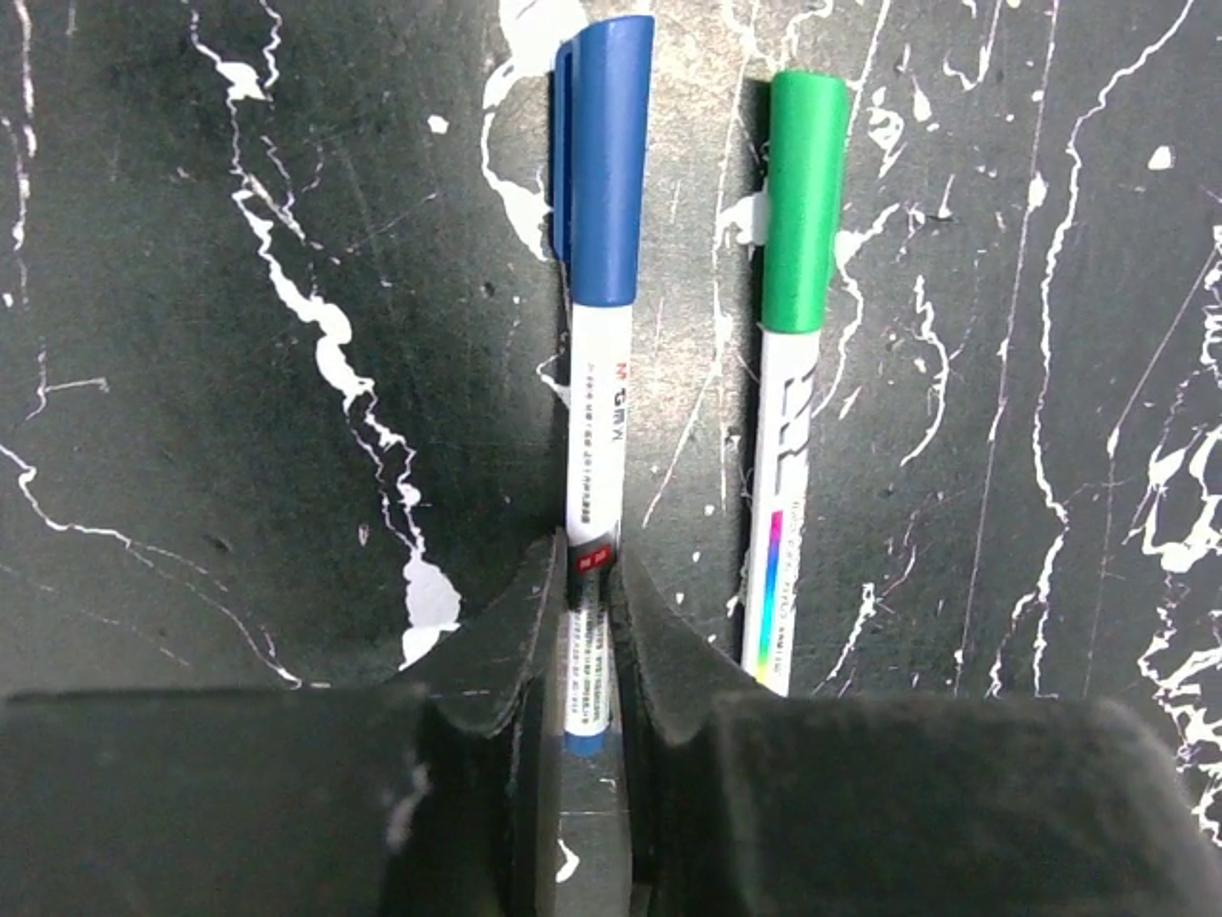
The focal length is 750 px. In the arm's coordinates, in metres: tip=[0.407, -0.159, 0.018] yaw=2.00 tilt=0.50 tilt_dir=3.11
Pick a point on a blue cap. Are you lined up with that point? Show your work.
Blue cap: pixel (600, 115)
Spot straight below the gripper: (588, 558)
Offset right in the image: about 0.000 m
Offset up in the image: about 0.080 m
Image right, in the arm's axes = (cos(yaw), sin(yaw)) = (cos(2.00), sin(2.00)) = (-0.416, 0.909)
Image up, in the arm's axes = (-sin(yaw), cos(yaw)) = (-0.909, -0.416)
Move = offset right * image right + offset up * image up = 0.000 * (-0.416, 0.909) + 0.080 * (-0.909, -0.416) = (-0.073, -0.033) m
Target = tip + move = (0.407, -0.159) + (-0.073, -0.033) = (0.334, -0.192) m
Distance to move = sqrt((-0.073)^2 + (-0.033)^2) = 0.080 m
Lined up (within 0.02 m)? 0.080 >= 0.02, so no
